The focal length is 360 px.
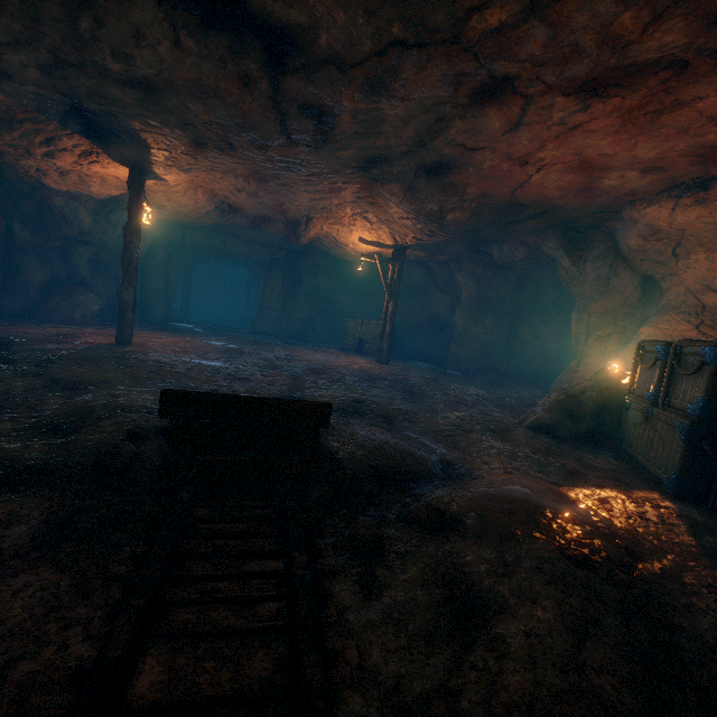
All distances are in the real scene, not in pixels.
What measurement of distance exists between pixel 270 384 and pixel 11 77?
6569 millimetres

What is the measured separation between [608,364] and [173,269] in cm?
2101

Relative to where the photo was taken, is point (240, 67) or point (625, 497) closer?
point (625, 497)

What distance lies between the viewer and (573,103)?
193 inches

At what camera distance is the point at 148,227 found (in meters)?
16.9

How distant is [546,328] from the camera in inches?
693

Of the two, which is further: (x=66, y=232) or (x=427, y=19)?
(x=66, y=232)

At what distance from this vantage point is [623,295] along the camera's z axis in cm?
1015

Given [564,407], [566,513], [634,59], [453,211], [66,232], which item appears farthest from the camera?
[66,232]

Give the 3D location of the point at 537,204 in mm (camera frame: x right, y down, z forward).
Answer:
(4622, -3985, 9273)

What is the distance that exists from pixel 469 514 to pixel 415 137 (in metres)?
6.53

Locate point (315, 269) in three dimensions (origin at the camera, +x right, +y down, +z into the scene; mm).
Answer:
(-2555, -5275, 21234)

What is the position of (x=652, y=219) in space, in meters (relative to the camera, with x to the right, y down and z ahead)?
(6.50, -3.09, 7.93)

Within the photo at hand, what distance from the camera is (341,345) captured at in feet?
61.1

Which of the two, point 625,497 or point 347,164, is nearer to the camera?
point 625,497

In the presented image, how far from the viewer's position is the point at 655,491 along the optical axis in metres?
4.20

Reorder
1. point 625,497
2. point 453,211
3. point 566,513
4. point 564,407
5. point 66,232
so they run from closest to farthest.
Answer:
point 566,513 < point 625,497 < point 564,407 < point 453,211 < point 66,232

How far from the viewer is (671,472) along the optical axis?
4148mm

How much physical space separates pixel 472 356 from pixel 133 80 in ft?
46.1

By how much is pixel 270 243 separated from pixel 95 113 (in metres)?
12.7

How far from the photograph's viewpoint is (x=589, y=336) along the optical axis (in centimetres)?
1045

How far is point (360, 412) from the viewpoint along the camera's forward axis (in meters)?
5.88

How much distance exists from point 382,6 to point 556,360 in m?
17.7
